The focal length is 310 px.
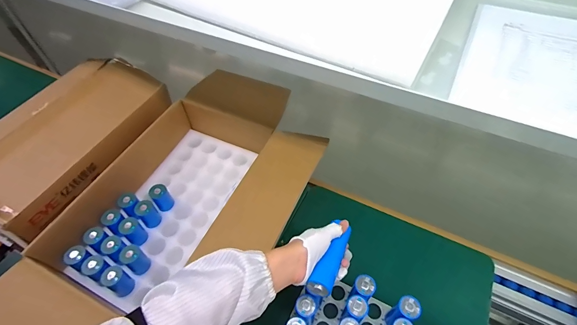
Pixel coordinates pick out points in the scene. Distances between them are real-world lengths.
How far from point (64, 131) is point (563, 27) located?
3.295ft

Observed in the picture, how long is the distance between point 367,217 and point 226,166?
0.395 metres

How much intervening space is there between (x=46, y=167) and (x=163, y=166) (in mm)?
294

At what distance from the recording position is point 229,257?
1.465 feet

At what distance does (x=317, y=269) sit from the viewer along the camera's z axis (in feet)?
1.596

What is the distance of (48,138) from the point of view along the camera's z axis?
76.9 centimetres

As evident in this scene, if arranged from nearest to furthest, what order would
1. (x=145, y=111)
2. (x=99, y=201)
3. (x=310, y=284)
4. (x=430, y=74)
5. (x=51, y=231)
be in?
(x=430, y=74) < (x=310, y=284) < (x=51, y=231) < (x=99, y=201) < (x=145, y=111)

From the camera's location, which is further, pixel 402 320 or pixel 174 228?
pixel 174 228

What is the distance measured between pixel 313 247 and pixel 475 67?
1.074 ft

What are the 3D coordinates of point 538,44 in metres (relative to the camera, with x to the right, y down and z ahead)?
(0.314, -0.148, 0.389)

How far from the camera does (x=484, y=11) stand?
0.423m

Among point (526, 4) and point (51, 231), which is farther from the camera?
point (51, 231)

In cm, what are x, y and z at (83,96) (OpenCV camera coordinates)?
(-51.5, -16.5, 77.9)

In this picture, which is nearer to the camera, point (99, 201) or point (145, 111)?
point (99, 201)

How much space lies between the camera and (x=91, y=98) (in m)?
0.797

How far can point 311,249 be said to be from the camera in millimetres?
477

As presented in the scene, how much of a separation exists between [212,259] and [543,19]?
1.819 ft

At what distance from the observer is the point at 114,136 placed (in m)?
0.770

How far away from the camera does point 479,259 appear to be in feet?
2.489

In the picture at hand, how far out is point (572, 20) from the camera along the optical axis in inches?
15.64

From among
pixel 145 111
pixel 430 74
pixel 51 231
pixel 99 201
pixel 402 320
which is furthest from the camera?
pixel 145 111

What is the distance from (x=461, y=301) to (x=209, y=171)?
27.02 inches

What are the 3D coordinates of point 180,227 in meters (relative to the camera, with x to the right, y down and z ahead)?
(-0.254, 0.153, 0.730)
